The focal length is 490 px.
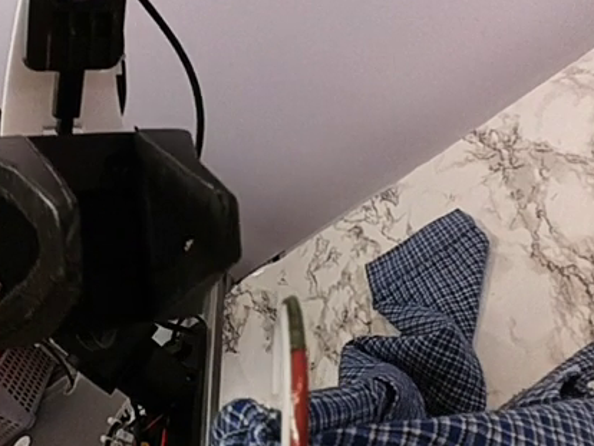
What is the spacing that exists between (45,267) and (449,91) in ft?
1.860

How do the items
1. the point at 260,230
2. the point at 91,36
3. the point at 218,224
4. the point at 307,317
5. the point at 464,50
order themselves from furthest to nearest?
the point at 260,230, the point at 464,50, the point at 307,317, the point at 91,36, the point at 218,224

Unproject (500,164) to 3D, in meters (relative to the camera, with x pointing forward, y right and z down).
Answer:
(0.446, 0.195, -0.057)

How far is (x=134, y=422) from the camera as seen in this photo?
45.8 cm

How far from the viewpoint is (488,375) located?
29.3 centimetres

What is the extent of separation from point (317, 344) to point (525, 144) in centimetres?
27.4

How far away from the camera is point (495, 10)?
0.537 meters

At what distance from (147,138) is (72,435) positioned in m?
0.559

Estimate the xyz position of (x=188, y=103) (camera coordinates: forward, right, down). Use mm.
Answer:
(550, -123, -138)

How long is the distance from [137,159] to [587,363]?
0.241 m

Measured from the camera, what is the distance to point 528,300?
31.6 cm

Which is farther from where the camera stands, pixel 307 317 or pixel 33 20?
pixel 307 317

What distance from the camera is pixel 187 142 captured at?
15.2 cm

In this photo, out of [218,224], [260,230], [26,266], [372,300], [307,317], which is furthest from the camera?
[260,230]

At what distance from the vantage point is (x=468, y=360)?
287 mm

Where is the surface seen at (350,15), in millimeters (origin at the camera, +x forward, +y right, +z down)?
(526, 63, -235)

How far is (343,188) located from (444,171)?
15.5 cm

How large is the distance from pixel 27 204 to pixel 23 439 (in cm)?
71.5

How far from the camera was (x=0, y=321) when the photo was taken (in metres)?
0.116

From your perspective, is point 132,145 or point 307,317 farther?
point 307,317

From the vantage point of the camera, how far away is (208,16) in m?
0.510

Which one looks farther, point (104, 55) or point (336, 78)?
point (336, 78)

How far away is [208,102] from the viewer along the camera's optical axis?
555 millimetres
